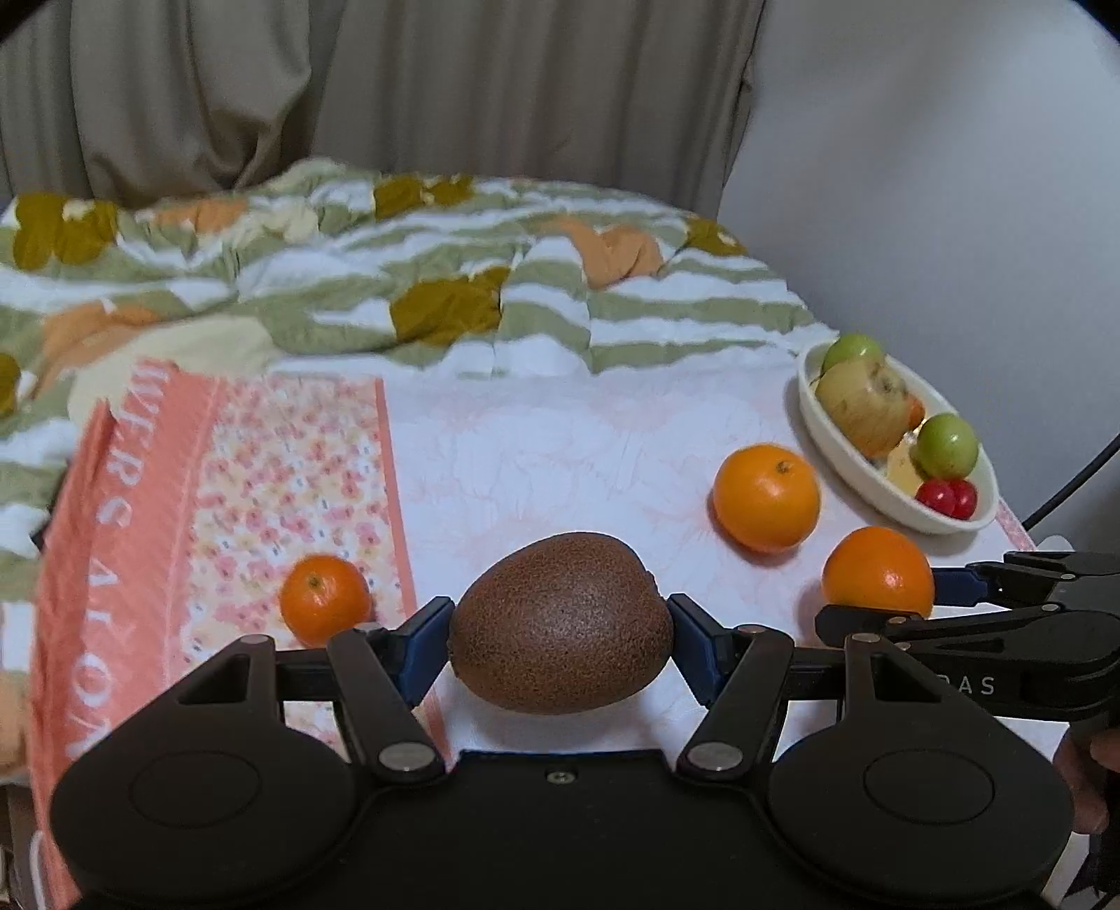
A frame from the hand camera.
Seen from the reverse side of a transparent slide of this photo, which side of the small orange fruit located at (764, 491) is the kiwi located at (565, 627) on: left or right?
A: right
B: left

A: right

In the camera image, which way should you not move to go from the kiwi located at (565, 627) toward the green fruit located at (946, 450), left or right?
A: left
B: right

A: left

Reading the photo right to left like a line of Arabic text, do you come to the small orange fruit located at (764, 491) after or before the photo's centre?
A: before
B: after

A: before

